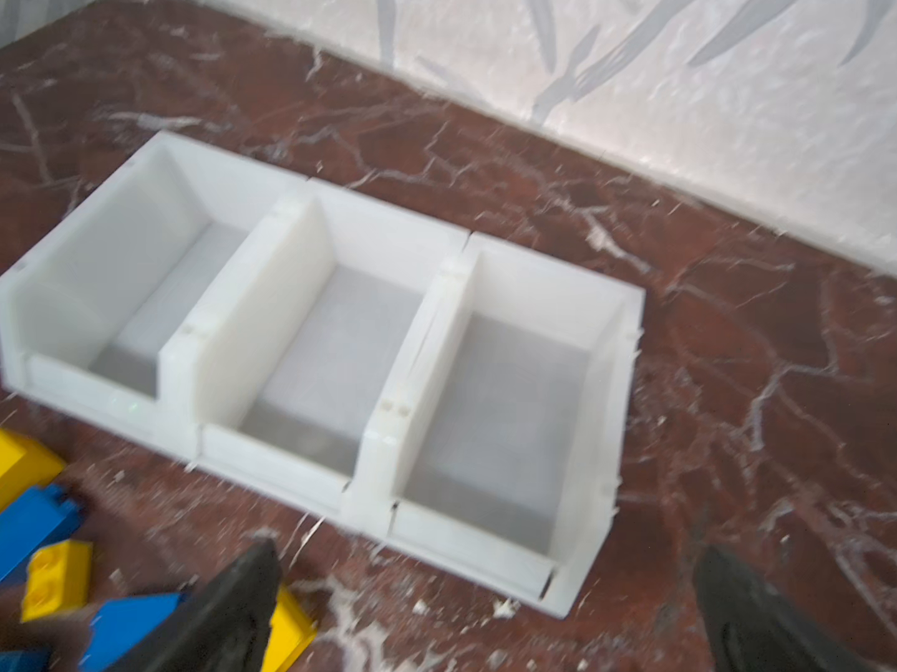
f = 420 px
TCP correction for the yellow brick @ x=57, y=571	23.4 centimetres left, 13.0 centimetres down
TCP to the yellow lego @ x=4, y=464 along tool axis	11.6 centimetres
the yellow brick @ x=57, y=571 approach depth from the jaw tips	8.3 centimetres
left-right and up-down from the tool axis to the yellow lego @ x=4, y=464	27.7 centimetres left, 8.9 centimetres down
